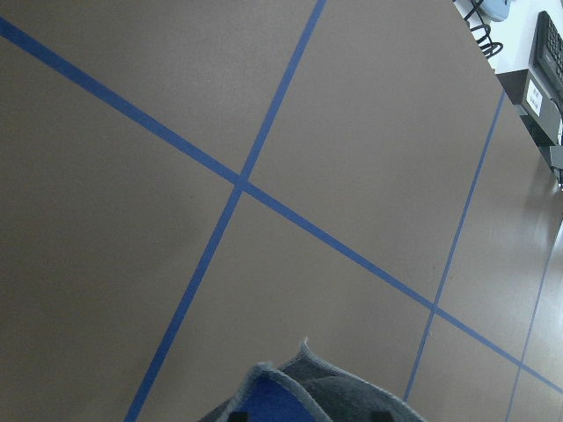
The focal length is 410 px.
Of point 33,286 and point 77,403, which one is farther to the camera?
point 77,403

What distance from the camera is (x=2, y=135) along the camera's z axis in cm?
26.2

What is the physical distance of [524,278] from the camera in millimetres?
830

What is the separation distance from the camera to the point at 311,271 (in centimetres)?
44.6

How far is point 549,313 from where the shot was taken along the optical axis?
94.2 centimetres

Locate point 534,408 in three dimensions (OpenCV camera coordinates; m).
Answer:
(0.576, 0.445, 0.927)

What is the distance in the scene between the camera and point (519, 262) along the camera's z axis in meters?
0.80

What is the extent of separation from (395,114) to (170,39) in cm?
30.2

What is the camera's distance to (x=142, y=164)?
32.0 centimetres

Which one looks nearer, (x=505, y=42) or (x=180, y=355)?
(x=180, y=355)

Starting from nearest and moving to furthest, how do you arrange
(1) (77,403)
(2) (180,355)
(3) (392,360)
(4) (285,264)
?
(1) (77,403) → (2) (180,355) → (4) (285,264) → (3) (392,360)

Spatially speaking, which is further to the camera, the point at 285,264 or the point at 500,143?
the point at 500,143

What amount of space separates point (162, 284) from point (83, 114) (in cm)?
14.4

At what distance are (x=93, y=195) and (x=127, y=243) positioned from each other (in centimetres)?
4.4

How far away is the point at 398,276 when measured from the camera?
1.797 feet

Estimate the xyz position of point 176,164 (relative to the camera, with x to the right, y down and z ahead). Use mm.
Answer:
(-87, -40, 338)

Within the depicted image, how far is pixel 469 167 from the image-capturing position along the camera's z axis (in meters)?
0.65

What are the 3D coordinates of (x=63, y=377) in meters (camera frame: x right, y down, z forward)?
(-0.158, 0.119, 0.295)

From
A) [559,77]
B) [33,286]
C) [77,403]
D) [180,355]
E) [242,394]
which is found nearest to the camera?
[242,394]

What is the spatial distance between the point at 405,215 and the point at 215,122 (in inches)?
12.07

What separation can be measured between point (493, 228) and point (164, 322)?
61.0 centimetres

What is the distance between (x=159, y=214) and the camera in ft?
1.09

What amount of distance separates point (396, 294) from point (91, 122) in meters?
0.42
